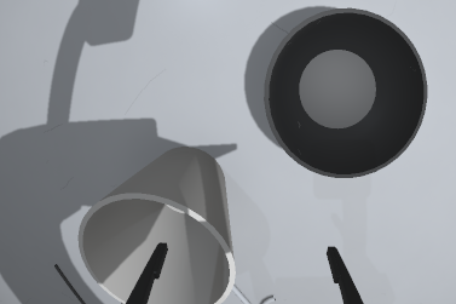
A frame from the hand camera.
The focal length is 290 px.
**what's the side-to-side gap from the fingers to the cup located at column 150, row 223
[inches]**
Just about 3 inches left.

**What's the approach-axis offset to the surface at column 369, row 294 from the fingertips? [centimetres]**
Close to 11 centimetres.

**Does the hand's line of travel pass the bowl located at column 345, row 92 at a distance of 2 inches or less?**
no

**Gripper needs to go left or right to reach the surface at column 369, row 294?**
Looks like right.

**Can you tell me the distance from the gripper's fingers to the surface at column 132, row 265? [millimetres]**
approx 110 millimetres

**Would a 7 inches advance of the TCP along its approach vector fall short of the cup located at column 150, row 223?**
no

